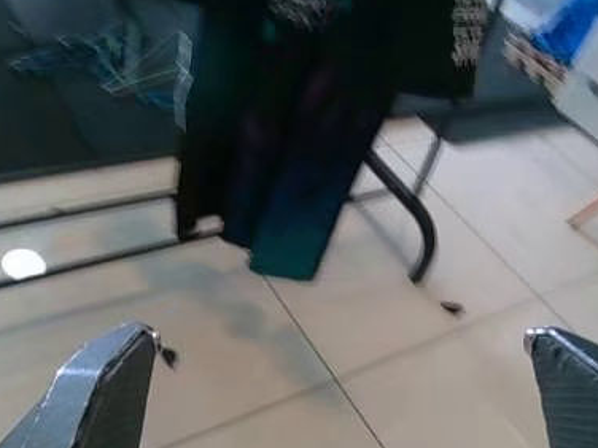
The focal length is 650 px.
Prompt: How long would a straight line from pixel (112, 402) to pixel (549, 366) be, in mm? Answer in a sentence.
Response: From pixel (112, 402) to pixel (549, 366) it is 69 mm.

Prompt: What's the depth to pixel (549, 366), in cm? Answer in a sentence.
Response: In this image, the depth of pixel (549, 366) is roughly 10.4 cm.

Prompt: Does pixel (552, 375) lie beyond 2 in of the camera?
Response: Yes

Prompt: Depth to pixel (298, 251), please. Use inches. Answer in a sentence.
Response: The distance between the lens and pixel (298, 251) is 41.5 in.

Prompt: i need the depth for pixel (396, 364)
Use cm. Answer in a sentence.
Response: In this image, the depth of pixel (396, 364) is roughly 110.1 cm.

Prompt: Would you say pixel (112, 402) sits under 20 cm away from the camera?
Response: Yes

